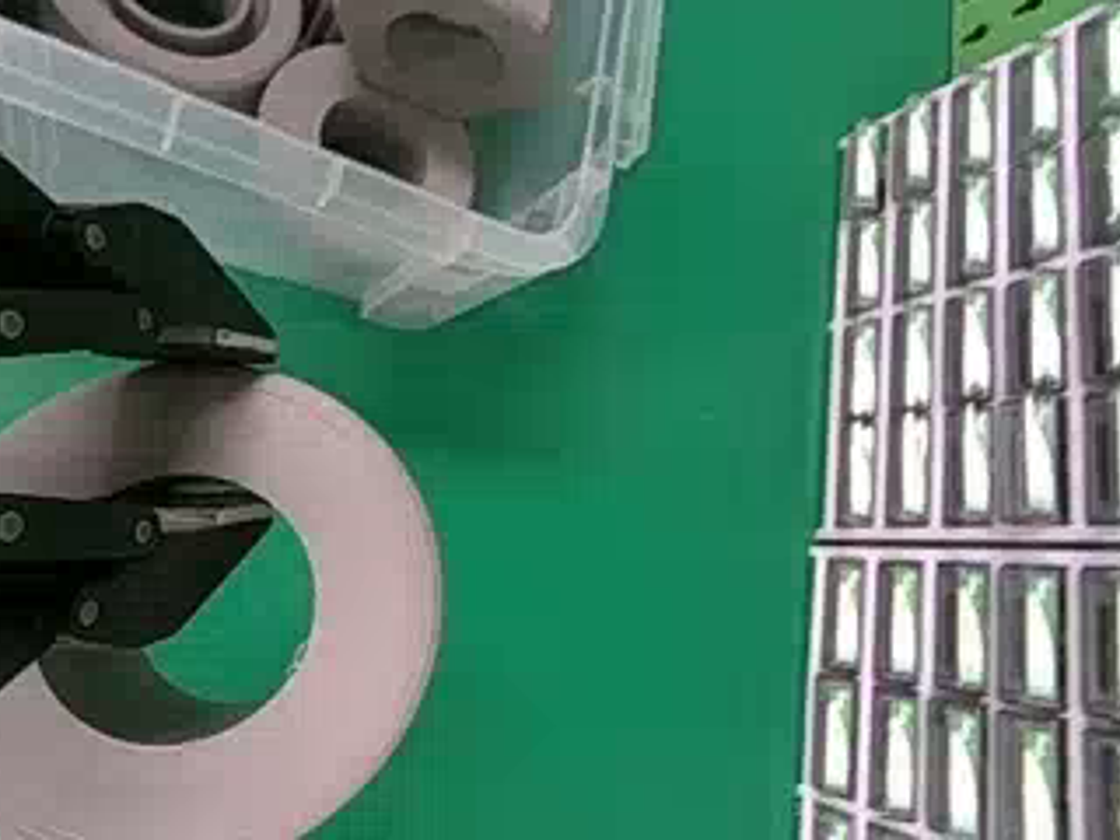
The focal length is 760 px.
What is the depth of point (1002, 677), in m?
0.411
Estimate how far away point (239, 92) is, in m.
0.320
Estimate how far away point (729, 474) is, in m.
0.514
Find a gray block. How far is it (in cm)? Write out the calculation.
Position in the image: (456, 54)
Opposite edges: (355, 59), (554, 59)
Size in pixels = 554 - 355 = 199 px
Real size ~ 8.7 cm
Distance from the camera = focal length * real size / size in pixels = 760 * 8.7 / 199 = 33.2 cm
